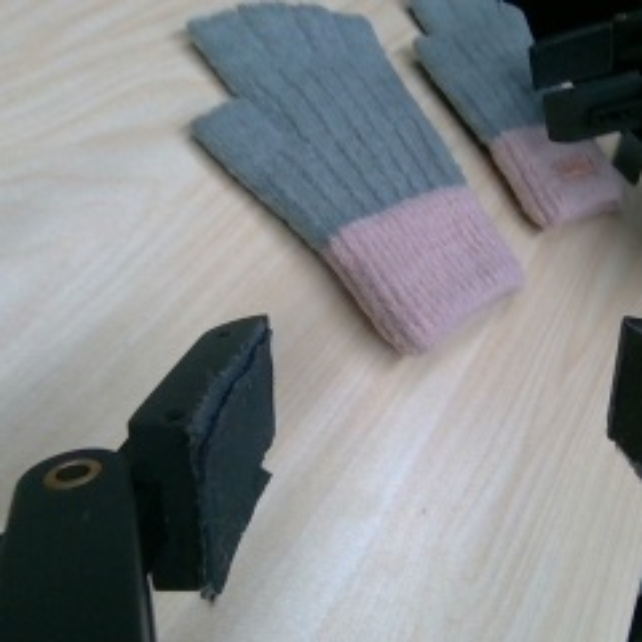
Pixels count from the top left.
Query: To tow the pink cuff at pixel 423,260 closer to the centre of the photo, which side of it should the rope be tied to, left or right?
Result: Left
Query: Which sideways nudge to the ribbed grey knit glove at pixel 325,140 is the risky one with the pink cuff at pixel 423,260 nearby, left or right from the camera's view?
Result: Right
Query: Would the pink cuff at pixel 423,260 have a smaller row number than the ribbed grey knit glove at pixel 325,140 in an image array where row 0 is the top?
Result: No
